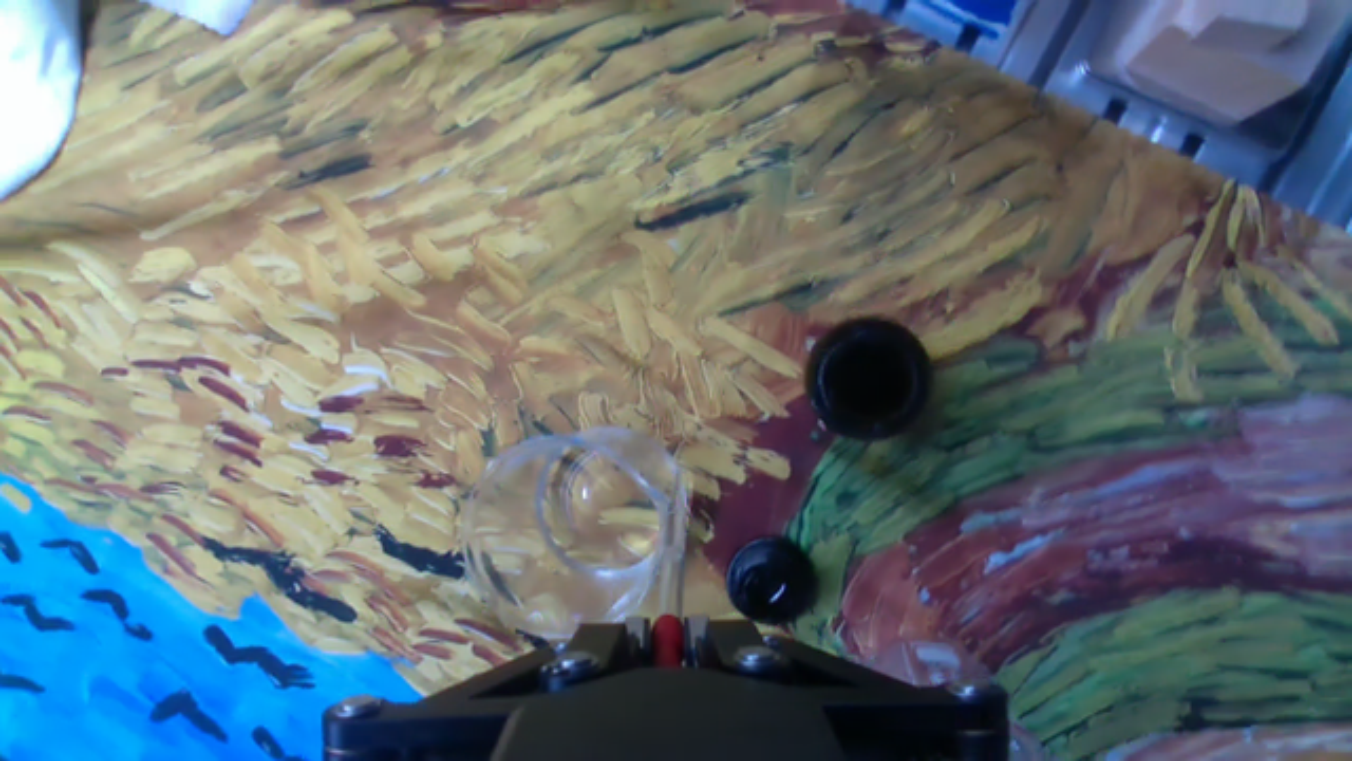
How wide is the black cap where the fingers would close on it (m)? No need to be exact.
0.05 m

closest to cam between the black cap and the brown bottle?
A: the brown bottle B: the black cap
A

